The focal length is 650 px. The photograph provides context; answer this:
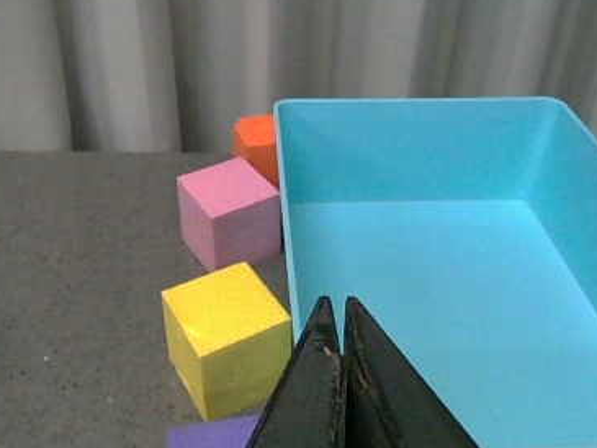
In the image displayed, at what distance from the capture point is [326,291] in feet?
1.64

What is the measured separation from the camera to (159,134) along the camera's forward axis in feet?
2.14

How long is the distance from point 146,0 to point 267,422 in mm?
560

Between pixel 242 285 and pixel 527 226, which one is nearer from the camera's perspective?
pixel 242 285

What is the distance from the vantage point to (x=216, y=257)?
0.49 m

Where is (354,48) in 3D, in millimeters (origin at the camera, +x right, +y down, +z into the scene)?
(55, -176, 644)

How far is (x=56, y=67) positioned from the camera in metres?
0.62

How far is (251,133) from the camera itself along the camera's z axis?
1.859 feet

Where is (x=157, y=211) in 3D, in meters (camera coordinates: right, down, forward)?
(-0.126, -0.011, 0.577)

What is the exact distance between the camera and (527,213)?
0.59 m

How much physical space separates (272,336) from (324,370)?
0.31m

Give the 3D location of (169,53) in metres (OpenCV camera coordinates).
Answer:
(-0.126, -0.166, 0.616)

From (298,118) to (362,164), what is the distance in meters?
0.07

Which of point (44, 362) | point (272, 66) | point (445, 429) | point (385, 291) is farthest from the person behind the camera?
point (272, 66)

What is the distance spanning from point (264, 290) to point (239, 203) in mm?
95

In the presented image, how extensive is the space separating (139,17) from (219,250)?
241 mm

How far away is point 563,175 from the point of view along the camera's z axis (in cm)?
53.8

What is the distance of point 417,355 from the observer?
0.45 m

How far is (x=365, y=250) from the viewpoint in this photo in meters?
0.54

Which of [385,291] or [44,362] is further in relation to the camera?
[385,291]

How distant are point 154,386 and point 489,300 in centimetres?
25.2

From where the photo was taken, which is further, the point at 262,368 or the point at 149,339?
the point at 149,339

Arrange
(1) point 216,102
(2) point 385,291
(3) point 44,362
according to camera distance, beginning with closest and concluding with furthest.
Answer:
(3) point 44,362, (2) point 385,291, (1) point 216,102
